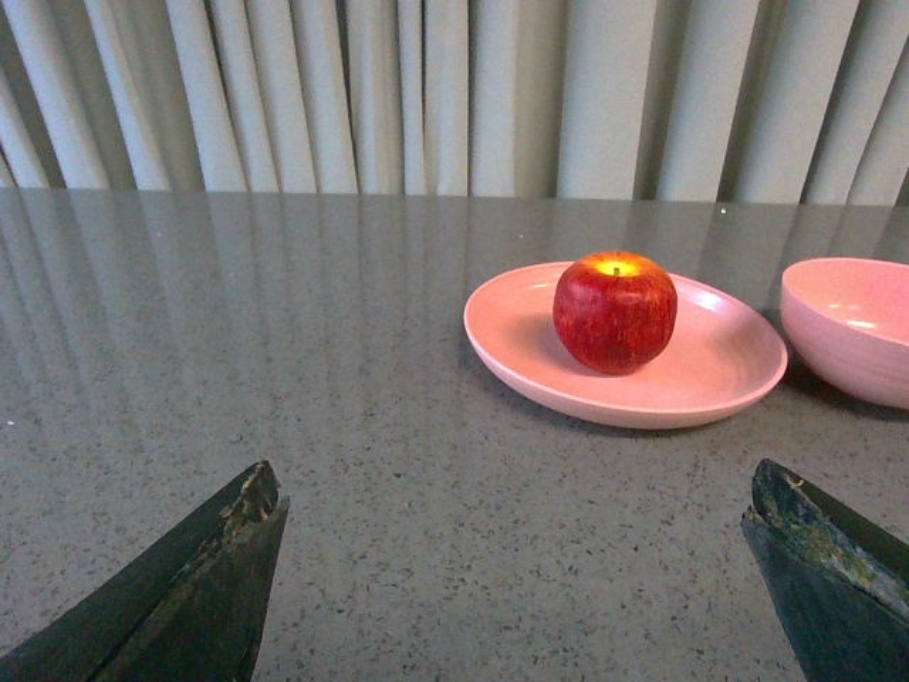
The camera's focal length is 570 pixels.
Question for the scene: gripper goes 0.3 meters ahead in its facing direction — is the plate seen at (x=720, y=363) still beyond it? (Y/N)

N

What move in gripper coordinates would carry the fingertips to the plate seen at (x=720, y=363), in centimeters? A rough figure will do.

16 centimeters to the right, 12 centimeters down and 23 centimeters forward

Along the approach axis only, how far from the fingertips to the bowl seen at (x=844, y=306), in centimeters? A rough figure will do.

about 27 centimeters

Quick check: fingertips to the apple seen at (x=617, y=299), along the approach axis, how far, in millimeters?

about 203 millimeters

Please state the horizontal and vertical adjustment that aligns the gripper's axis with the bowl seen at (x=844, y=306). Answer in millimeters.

258 millimeters to the right and 97 millimeters down

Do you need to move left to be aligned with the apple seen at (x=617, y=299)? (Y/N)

N

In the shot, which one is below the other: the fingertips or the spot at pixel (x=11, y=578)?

the spot at pixel (x=11, y=578)

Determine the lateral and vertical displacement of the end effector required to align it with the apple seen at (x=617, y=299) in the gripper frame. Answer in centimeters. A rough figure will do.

8 centimeters to the right and 6 centimeters down

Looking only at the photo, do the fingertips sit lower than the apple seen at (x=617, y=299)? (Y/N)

Y

